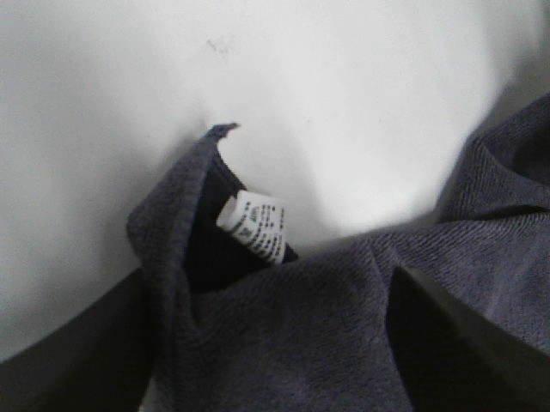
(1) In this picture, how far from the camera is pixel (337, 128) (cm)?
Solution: 15 centimeters from the camera.
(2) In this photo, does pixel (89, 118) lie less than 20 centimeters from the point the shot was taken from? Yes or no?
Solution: Yes
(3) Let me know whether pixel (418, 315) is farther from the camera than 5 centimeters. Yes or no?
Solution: Yes
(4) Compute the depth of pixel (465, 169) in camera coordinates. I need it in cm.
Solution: 18 centimeters or so.
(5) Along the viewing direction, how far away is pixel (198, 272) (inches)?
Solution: Maybe 5 inches.
